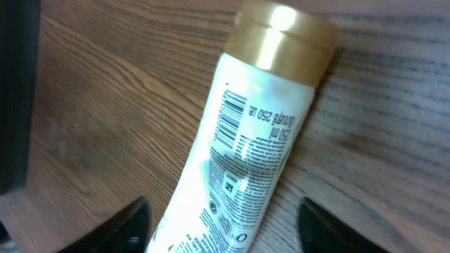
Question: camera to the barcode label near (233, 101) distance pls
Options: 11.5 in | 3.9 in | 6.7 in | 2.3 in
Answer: 3.9 in

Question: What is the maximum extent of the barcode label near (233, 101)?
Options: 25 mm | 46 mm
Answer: 25 mm

